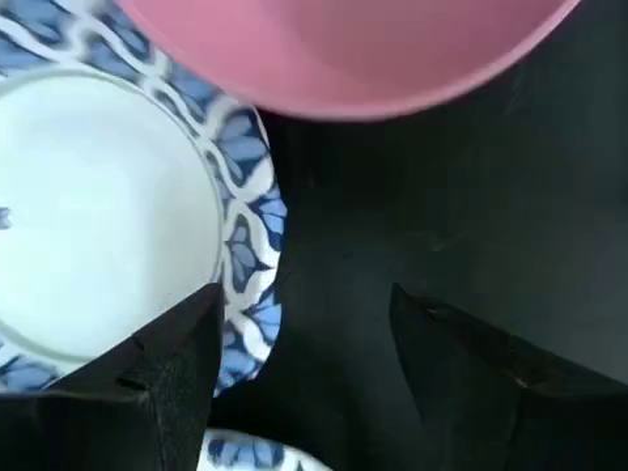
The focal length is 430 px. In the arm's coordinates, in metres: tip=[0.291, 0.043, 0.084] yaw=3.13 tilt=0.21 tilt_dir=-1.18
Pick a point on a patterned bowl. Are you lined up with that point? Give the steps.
Patterned bowl: pixel (71, 224)
Where the gripper would land: (320, 247)
Offset right in the image ~ -0.110 m
Offset up in the image ~ 0.011 m
Image right, in the arm's axes = (cos(yaw), sin(yaw)) = (cos(3.13), sin(3.13)) = (-1.000, 0.012)
Image up, in the arm's axes = (-sin(yaw), cos(yaw)) = (-0.012, -1.000)
Move = offset right * image right + offset up * image up = -0.110 * (-1.000, 0.012) + 0.011 * (-0.012, -1.000) = (0.110, -0.012) m
Target = tip + move = (0.291, 0.043) + (0.110, -0.012) = (0.401, 0.031) m
Length of the move = sqrt(0.110**2 + (-0.012)**2) = 0.111 m
Lined up (within 0.02 m)? 0.111 >= 0.02, so no
